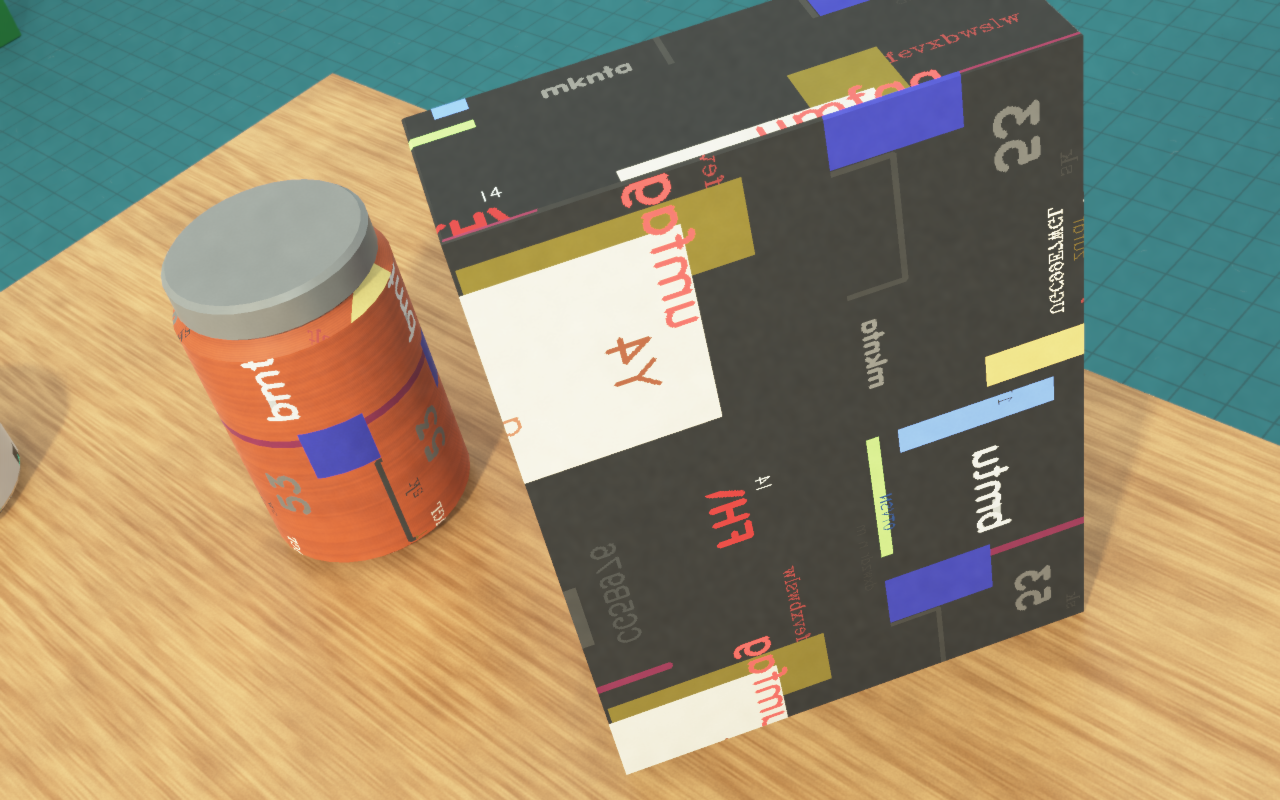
**Depth reading at the jar at 318,368?**
523 millimeters

**Work out how much farther point 1193,100 lies from the camera than point 548,171 does.**
1831 millimeters

**Tell which is farther away: point 237,523 or point 832,459.**
Point 237,523

**How far does the camera sit from the box at 785,344?**
403 millimeters

**For this image, is the camera closer to point 877,470 or not, when compared with point 90,40? Write 1 for yes and 0 for no.**
1

**Say how far the box at 785,344 is from the jar at 318,368.**
189 millimeters

**What's the 3D distance point 1193,100 to point 90,40?**
2033 millimeters

**Measure point 832,459 to point 877,470, straight line.**
16 millimeters

